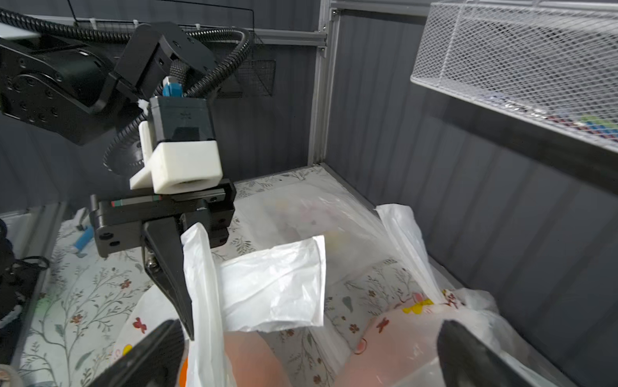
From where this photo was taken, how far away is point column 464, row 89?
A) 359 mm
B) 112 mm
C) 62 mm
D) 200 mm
A) 359 mm
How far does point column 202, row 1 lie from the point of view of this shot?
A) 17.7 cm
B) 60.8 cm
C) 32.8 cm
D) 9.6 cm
B) 60.8 cm
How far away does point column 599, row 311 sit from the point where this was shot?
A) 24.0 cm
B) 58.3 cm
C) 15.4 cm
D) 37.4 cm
D) 37.4 cm
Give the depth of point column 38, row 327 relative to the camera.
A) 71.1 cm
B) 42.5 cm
B) 42.5 cm
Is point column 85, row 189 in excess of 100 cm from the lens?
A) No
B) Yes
A) No
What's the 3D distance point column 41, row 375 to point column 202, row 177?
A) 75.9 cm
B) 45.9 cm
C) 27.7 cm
B) 45.9 cm
